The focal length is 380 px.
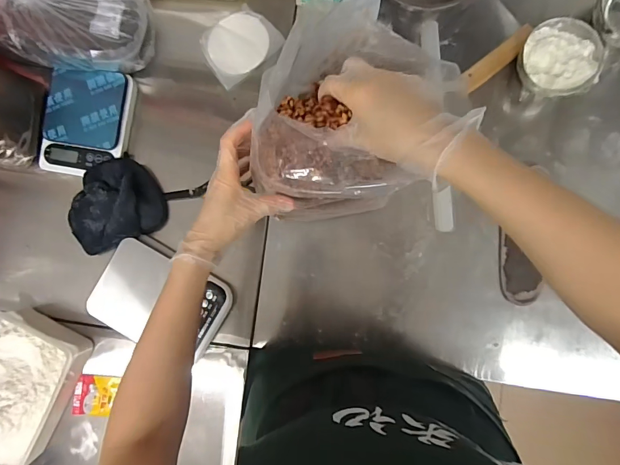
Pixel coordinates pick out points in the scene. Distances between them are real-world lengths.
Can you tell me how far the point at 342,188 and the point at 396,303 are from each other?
31.3 cm

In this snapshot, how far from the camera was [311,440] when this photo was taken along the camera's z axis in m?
0.295

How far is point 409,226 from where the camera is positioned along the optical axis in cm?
62.3

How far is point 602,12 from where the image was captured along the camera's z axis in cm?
61.0

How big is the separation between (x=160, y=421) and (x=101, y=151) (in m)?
0.437

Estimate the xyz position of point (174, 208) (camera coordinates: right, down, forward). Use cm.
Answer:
(-22.3, -4.0, 61.7)

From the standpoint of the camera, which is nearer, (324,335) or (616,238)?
(616,238)

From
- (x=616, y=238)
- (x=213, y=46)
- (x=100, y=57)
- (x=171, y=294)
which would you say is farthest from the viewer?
(x=213, y=46)

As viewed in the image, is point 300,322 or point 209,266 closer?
point 209,266

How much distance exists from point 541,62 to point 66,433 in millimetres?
953

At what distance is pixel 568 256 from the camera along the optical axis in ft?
0.955

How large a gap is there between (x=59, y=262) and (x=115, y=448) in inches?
16.95

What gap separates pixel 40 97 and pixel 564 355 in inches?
36.39

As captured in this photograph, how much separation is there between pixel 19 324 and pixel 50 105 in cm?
34.5

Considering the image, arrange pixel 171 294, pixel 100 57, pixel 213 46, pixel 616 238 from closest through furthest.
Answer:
pixel 616 238
pixel 171 294
pixel 100 57
pixel 213 46

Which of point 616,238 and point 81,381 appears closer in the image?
point 616,238

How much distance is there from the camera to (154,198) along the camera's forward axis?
1.975 ft

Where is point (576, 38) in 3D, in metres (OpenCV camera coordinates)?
(0.391, -0.287, 0.603)

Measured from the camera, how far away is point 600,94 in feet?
2.100

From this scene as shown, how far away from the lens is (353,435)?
0.986 ft

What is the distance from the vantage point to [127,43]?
0.554m

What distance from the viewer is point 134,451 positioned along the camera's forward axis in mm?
337

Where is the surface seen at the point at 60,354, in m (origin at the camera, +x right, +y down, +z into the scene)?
(-0.362, 0.177, 0.529)
